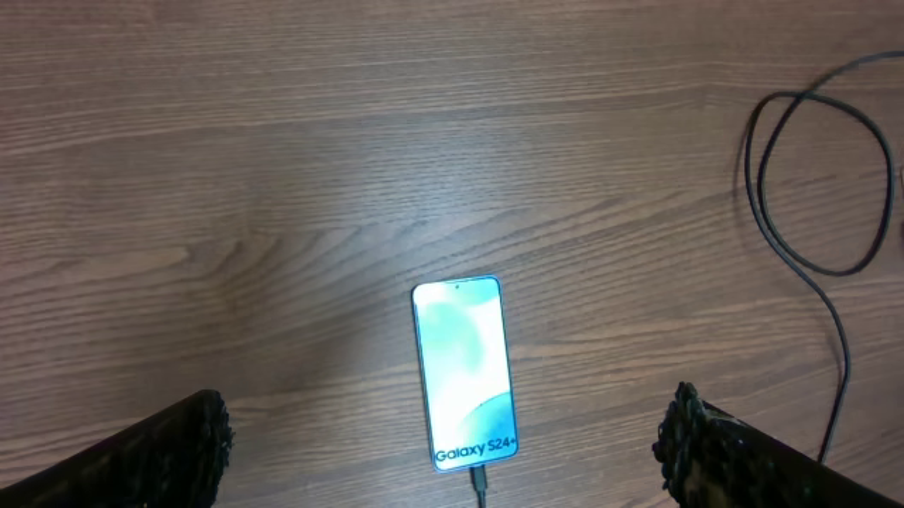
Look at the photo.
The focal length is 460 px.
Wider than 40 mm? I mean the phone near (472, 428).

yes

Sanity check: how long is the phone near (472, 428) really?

157 mm

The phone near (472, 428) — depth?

389 mm

